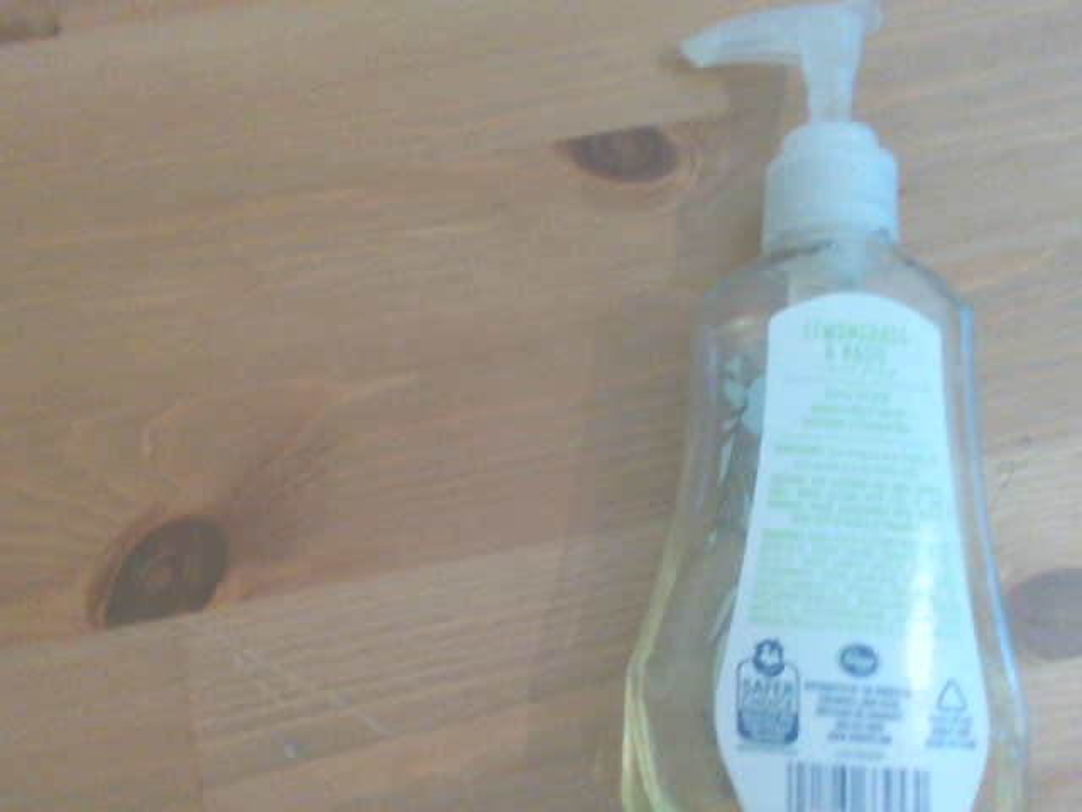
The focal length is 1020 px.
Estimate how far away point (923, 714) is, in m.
0.170
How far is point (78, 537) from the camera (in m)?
0.219
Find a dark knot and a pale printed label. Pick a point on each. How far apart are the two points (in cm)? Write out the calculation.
Dark knot: at (624, 153), depth: about 24.2 cm
Pale printed label: at (849, 560), depth: about 17.6 cm
Offset in the image plane: about 9.3 cm
Depth offset = 24.2 - 17.6 = 6.6 cm
Straight-line distance = sqrt(offset in the image plane^2 + depth offset^2) = sqrt(9.3^2 + 6.6^2) = 11.4 cm
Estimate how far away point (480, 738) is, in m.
0.214
